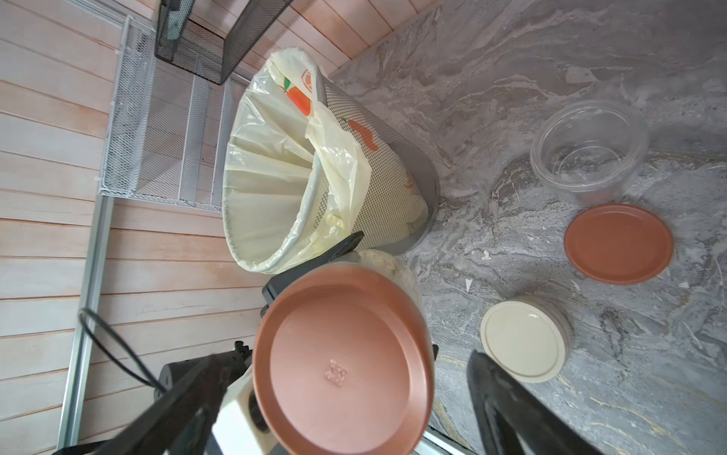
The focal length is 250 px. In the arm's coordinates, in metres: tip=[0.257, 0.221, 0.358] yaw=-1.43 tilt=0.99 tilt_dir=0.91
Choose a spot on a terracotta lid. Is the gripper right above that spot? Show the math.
Terracotta lid: pixel (342, 362)
Where the gripper would land: (373, 361)
Error right in the image ≈ -0.012 m
Error up in the image ≈ -0.001 m
Image right, in the arm's axes = (cos(yaw), sin(yaw)) = (cos(-1.43), sin(-1.43)) = (0.140, -0.990)
Image up, in the arm's axes = (-sin(yaw), cos(yaw)) = (0.990, 0.140)
Move = error right * image right + error up * image up = -0.012 * (0.140, -0.990) + (-0.001) * (0.990, 0.140) = (-0.003, 0.012) m
Goal = tip + move = (0.257, 0.221) + (-0.003, 0.012) = (0.254, 0.233) m
Length of the move = sqrt((-0.003)^2 + 0.012^2) = 0.012 m
Lined up (within 0.02 m)? 0.012 < 0.02, so yes
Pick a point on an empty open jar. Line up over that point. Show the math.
Empty open jar: pixel (590, 154)
Where the gripper would land: (373, 361)
Error right in the image ≈ 0.064 m
Error up in the image ≈ 0.173 m
Image right, in the arm's axes = (cos(yaw), sin(yaw)) = (cos(-1.43), sin(-1.43)) = (0.140, -0.990)
Image up, in the arm's axes = (-sin(yaw), cos(yaw)) = (0.990, 0.140)
Move = error right * image right + error up * image up = 0.064 * (0.140, -0.990) + 0.173 * (0.990, 0.140) = (0.180, -0.039) m
Goal = tip + move = (0.257, 0.221) + (0.180, -0.039) = (0.437, 0.182) m
Length of the move = sqrt(0.180^2 + (-0.039)^2) = 0.184 m
Lined up before the move (within 0.02 m)? 0.184 >= 0.02, so no
